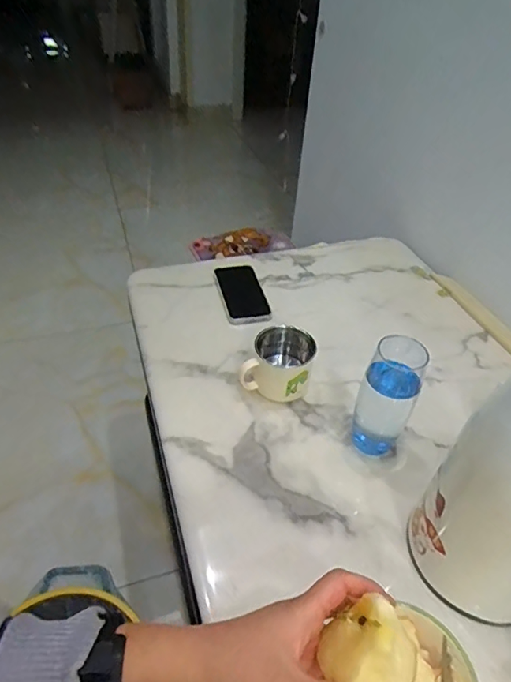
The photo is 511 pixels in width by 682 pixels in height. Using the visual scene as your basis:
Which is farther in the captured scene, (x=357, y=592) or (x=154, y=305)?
(x=154, y=305)

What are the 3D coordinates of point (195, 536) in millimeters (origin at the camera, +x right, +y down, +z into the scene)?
(-65, 214, 518)

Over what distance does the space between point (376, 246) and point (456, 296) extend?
0.210 m

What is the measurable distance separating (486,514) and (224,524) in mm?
269

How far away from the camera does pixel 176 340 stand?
0.739m

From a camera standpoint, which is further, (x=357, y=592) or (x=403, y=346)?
(x=403, y=346)

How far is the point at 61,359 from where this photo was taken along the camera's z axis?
1.399 meters

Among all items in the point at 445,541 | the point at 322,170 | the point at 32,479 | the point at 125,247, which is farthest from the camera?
the point at 125,247

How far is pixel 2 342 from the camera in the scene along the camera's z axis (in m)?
1.415

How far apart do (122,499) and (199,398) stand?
0.509m

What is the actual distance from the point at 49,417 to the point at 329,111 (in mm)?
1147

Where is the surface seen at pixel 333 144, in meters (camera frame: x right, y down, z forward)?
(0.230, -0.581, 1.400)

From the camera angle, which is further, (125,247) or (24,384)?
(125,247)

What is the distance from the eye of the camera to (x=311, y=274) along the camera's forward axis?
2.956 feet

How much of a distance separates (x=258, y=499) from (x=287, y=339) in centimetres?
21.8

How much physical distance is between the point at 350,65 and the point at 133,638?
138.9 cm

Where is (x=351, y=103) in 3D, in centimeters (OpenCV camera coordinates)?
(27.0, -67.0, 133.1)

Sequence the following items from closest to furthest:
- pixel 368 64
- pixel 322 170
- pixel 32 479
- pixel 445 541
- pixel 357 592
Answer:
pixel 357 592 → pixel 445 541 → pixel 32 479 → pixel 368 64 → pixel 322 170

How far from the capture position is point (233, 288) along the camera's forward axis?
838mm

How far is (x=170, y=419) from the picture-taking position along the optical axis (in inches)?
24.72

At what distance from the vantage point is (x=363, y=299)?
2.772 ft

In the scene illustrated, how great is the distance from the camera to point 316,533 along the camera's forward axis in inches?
20.50

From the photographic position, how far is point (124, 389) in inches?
48.78
